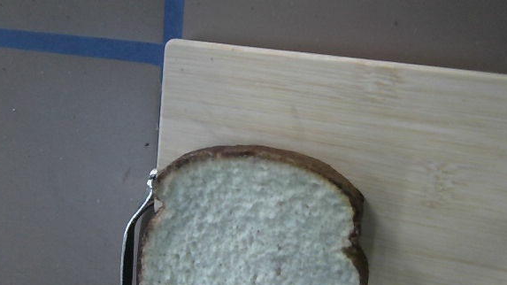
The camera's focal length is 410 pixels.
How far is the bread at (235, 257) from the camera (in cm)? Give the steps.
Physical size ≈ 10.0 cm
Edge pixels: (139, 257), (364, 257)
Apparent size = 364 - 139 = 225 px
Distance from the camera = focal length × physical size / apparent size = 410 × 10.0 / 225 = 18.2 cm
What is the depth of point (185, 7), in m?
0.190
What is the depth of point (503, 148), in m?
0.154
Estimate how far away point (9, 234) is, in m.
0.246
